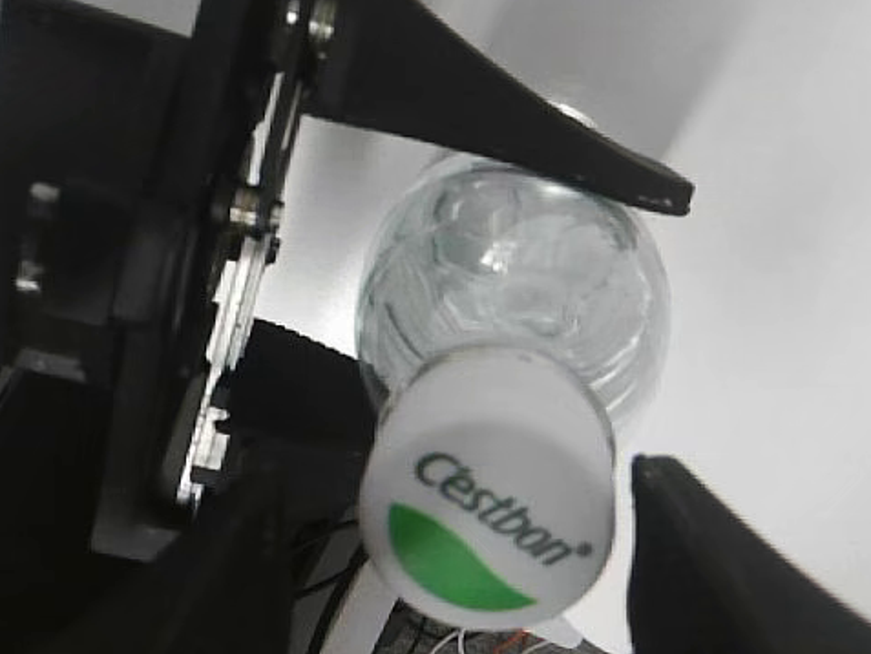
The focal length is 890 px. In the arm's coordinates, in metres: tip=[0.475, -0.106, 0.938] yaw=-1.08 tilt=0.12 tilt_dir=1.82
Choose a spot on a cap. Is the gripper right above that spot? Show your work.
Cap: pixel (492, 512)
Going straight down, the gripper lands at: (459, 532)
Error right in the image ≈ 0.006 m
Error up in the image ≈ 0.014 m
Image right, in the arm's axes = (cos(yaw), sin(yaw)) = (cos(-1.08), sin(-1.08)) = (0.471, -0.882)
Image up, in the arm's axes = (-sin(yaw), cos(yaw)) = (0.882, 0.471)
Move = error right · image right + error up · image up = 0.006 · (0.471, -0.882) + 0.014 · (0.882, 0.471) = (0.015, 0.001) m
Target = tip + move = (0.475, -0.106) + (0.015, 0.001) = (0.490, -0.105) m
Distance to move = √(0.015² + 0.001²) = 0.015 m
Lined up (within 0.02 m)? 0.015 < 0.02, so yes
